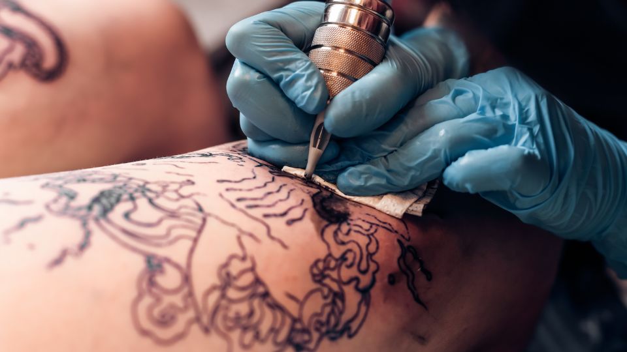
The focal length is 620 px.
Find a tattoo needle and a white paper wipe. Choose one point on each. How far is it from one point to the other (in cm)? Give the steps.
Tattoo needle: at (317, 145), depth ≈ 30.9 cm
White paper wipe: at (385, 200), depth ≈ 31.8 cm
Difference across the image ≈ 4.5 cm
Depth difference = 31.8 − 30.9 = 0.9 cm
Total distance = √(difference across the image² + depth difference²) = √(4.5² + 0.9²) = 4.6 cm
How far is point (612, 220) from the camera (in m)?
0.342
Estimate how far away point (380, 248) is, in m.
0.294
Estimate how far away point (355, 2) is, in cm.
29.7
